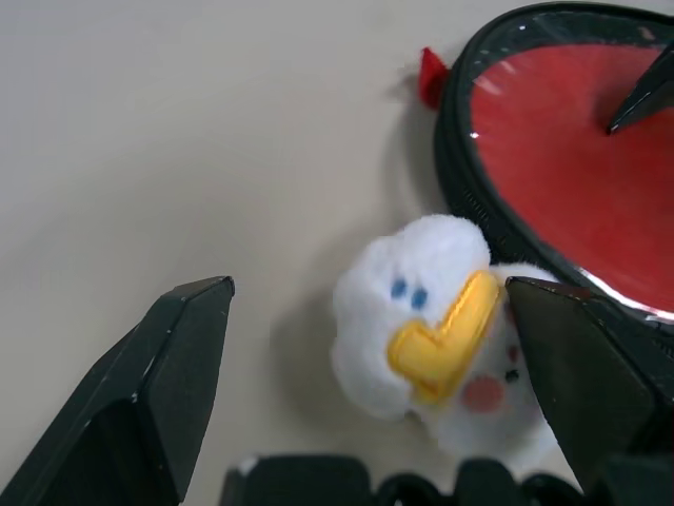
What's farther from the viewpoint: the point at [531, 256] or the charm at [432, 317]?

the point at [531, 256]

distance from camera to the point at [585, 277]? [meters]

approx. 0.123m

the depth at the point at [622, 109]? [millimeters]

approx. 162mm

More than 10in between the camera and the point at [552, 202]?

no

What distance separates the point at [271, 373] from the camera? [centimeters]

approx. 11.4cm

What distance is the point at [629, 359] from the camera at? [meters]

approx. 0.064m

